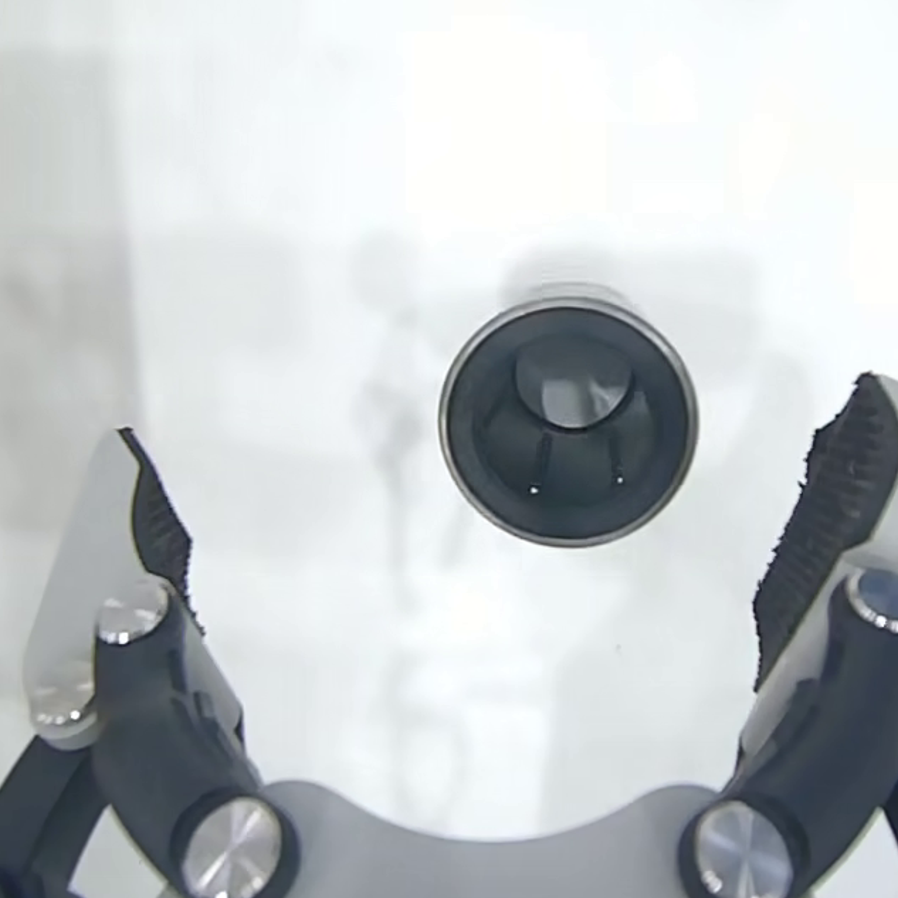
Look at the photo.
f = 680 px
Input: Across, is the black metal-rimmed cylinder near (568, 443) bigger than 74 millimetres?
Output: no
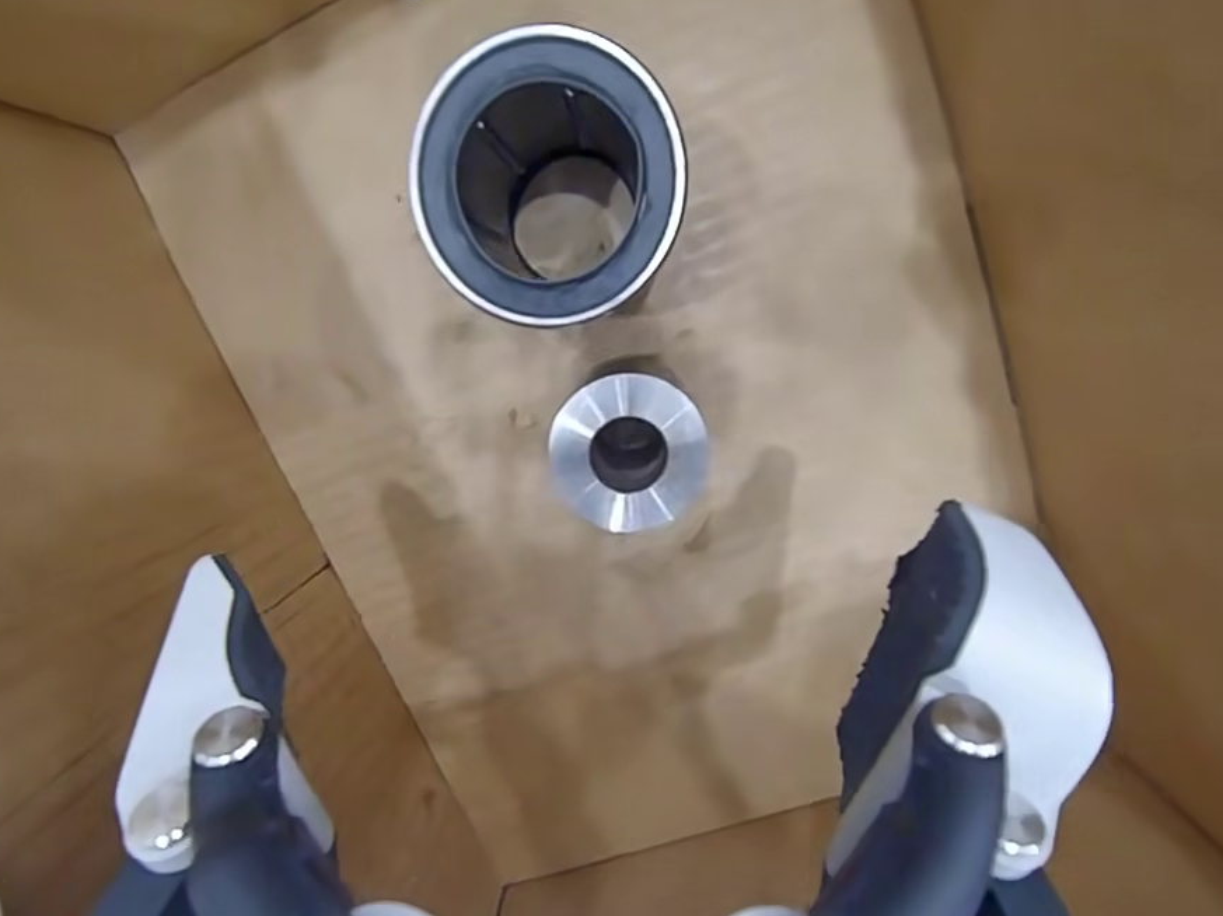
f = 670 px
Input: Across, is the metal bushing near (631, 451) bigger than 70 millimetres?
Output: no
